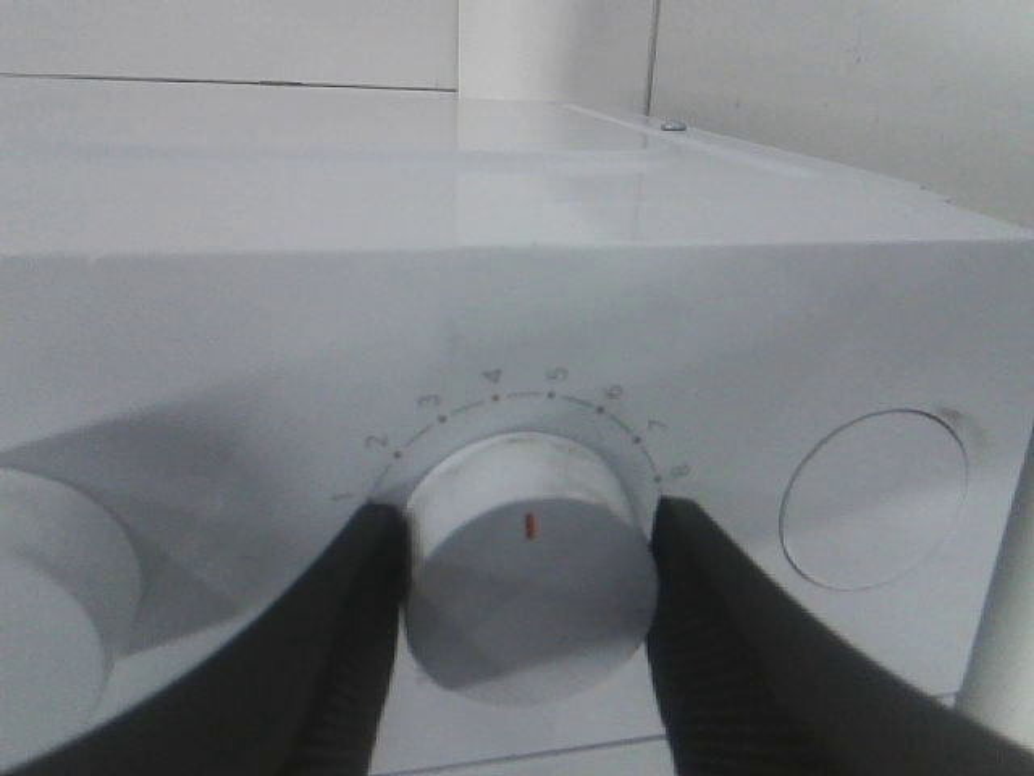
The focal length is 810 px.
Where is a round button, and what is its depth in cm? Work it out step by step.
Position in the image: (874, 497)
Opposite edges: (801, 572), (946, 427)
Size in pixels = √((946 - 801)² + (572 - 427)²) = 205 px
Actual size ≈ 3.2 cm
Distance = focal length × actual size / size in pixels = 810 × 3.2 / 205 = 12.6 cm
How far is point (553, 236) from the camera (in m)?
0.106
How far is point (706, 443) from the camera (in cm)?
11.7
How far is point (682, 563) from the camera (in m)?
0.101
